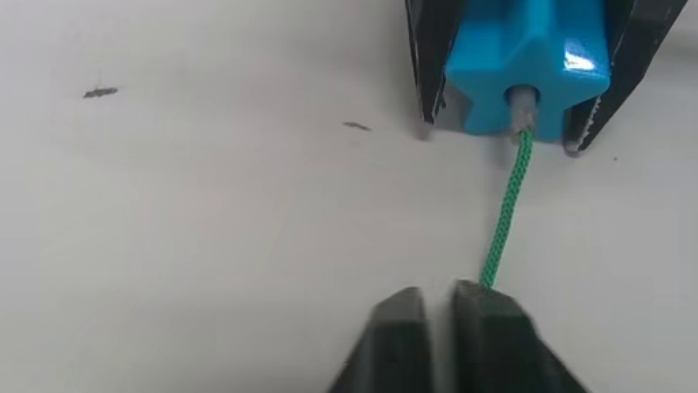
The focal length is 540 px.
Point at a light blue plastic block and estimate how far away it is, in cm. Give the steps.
Position in the image: (532, 29)
Edge pixels: (457, 35), (604, 35)
Size in the image = 604 - 457 = 147 px
Actual size ≈ 2.9 cm
Distance from the camera = focal length × actual size / size in the image = 540 × 2.9 / 147 = 10.7 cm
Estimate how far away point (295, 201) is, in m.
0.114
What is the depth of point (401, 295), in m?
0.100
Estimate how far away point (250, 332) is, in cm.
10.1
